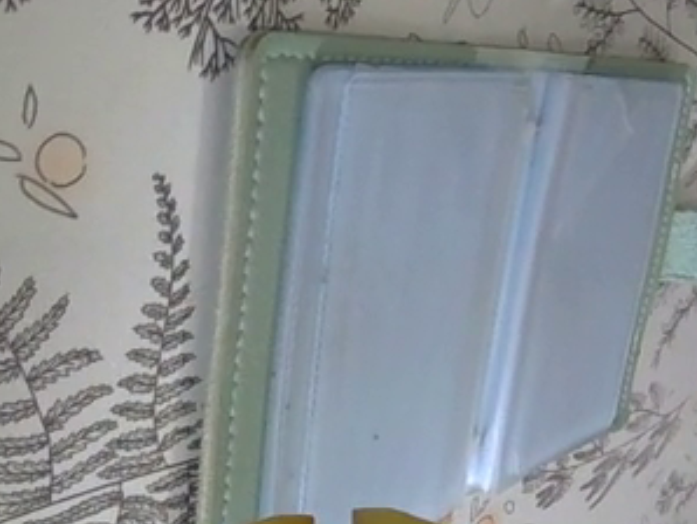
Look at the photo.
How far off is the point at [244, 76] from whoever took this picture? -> 13.5 cm
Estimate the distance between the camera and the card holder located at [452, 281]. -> 17.5 cm
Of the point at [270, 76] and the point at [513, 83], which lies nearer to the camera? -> the point at [270, 76]
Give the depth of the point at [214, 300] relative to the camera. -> 14.4 cm
